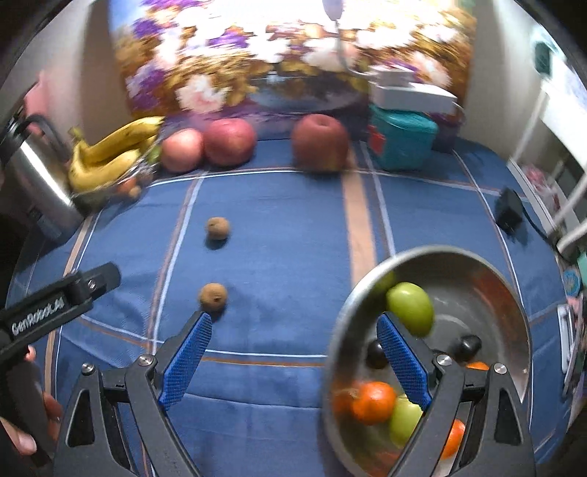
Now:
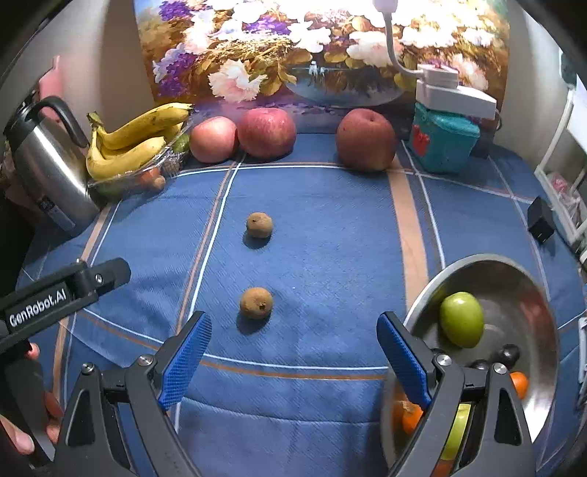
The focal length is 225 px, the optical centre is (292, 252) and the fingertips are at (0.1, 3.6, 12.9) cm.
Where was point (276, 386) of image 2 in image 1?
[232, 372]
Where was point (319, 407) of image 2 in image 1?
[271, 391]
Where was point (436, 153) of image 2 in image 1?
[392, 151]
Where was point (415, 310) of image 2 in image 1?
[353, 301]
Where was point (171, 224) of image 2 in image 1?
[145, 230]
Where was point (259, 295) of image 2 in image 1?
[214, 289]
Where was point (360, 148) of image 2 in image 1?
[312, 152]
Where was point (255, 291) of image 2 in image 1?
[211, 286]
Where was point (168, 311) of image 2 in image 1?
[141, 308]
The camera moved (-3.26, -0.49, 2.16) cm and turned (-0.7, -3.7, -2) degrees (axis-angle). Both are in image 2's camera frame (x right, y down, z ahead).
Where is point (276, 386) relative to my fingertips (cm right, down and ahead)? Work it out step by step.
Same point in image 1: (232, 372)
Lens distortion: too large to triangulate
Depth by eye ≈ 15.4 cm
Right of the camera ≈ -1.2 cm
Down from the camera ≈ 10.5 cm
Offset = (right, down, depth) − fingertips = (-1.2, 10.5, 15.4) − (0.1, 3.6, 12.9) = (-1.3, 6.9, 2.5) cm
Between the fingers? no
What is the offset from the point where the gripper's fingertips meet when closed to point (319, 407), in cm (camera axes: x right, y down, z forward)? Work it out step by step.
Same point in image 1: (271, 391)
Lens distortion: too large to triangulate
Depth by eye ≈ 14.3 cm
Right of the camera ≈ 2.1 cm
Down from the camera ≈ 11.9 cm
Offset = (right, down, depth) − fingertips = (2.1, 11.9, 14.3) − (0.1, 3.6, 12.9) = (2.0, 8.3, 1.4) cm
Between the fingers? no
